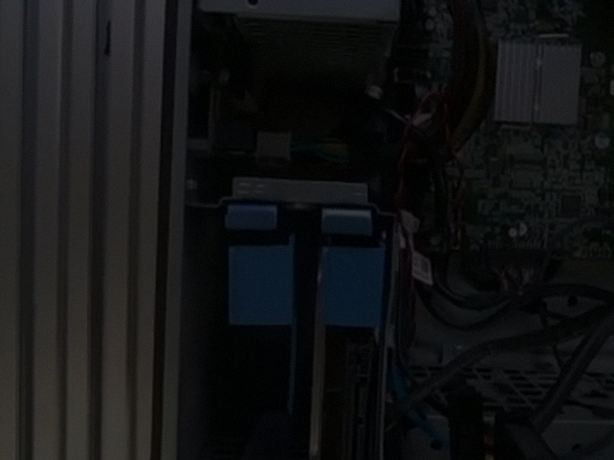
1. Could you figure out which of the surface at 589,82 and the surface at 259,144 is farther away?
the surface at 589,82
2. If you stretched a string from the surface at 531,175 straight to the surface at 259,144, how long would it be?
16.0 cm
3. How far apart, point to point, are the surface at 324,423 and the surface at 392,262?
6.0 cm
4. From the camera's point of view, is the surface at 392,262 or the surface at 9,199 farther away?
the surface at 9,199
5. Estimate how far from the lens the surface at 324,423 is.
23.1 cm
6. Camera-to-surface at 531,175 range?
35.1 cm
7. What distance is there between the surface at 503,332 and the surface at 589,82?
13.9 cm
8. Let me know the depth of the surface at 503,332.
36.0 cm
